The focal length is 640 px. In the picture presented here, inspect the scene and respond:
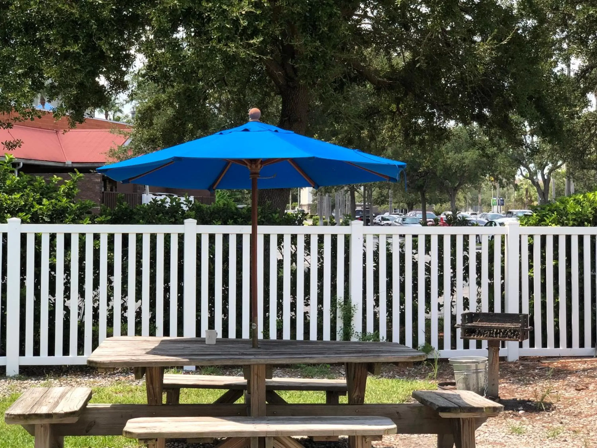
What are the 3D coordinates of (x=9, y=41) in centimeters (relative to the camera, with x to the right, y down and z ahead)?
(-413, -260, 916)

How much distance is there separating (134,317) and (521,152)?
36338 millimetres

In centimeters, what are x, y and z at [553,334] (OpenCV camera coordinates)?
(300, 129, 753)

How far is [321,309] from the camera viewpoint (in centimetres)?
738

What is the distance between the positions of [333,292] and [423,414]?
131 inches

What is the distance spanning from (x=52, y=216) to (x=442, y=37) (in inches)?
279

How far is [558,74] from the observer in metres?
13.3

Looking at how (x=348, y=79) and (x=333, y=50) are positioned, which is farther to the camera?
(x=348, y=79)

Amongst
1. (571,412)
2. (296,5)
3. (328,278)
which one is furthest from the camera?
(296,5)

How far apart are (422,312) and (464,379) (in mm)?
1382

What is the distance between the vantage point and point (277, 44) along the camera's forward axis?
10.8 meters

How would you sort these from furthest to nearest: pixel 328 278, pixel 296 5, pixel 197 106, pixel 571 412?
1. pixel 197 106
2. pixel 296 5
3. pixel 328 278
4. pixel 571 412

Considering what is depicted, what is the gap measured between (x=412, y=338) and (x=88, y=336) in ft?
11.8

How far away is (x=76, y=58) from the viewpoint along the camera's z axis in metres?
8.85

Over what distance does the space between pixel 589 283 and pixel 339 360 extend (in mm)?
4748

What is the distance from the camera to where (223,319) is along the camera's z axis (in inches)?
288

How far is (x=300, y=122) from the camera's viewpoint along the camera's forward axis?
11133 mm

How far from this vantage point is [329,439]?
4.28m

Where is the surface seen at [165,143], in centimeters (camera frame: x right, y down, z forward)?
(-295, -178, 1424)

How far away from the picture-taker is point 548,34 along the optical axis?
1217 cm

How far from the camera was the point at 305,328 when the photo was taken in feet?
24.2

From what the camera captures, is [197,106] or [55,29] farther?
[197,106]

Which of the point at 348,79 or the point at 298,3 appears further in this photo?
the point at 348,79
